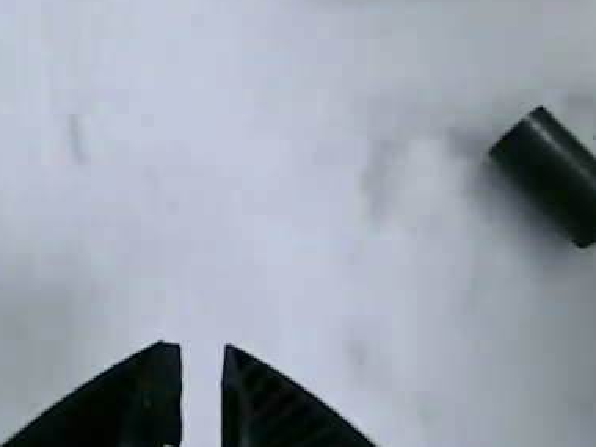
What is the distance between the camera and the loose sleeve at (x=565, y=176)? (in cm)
Maybe 18.3 cm.
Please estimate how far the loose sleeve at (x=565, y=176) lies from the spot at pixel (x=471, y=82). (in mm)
Straight line: 40 mm.
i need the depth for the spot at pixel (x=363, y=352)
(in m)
Around 0.195 m.
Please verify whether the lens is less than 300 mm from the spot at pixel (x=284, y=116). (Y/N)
Y
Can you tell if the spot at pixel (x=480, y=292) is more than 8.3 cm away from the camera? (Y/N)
Y
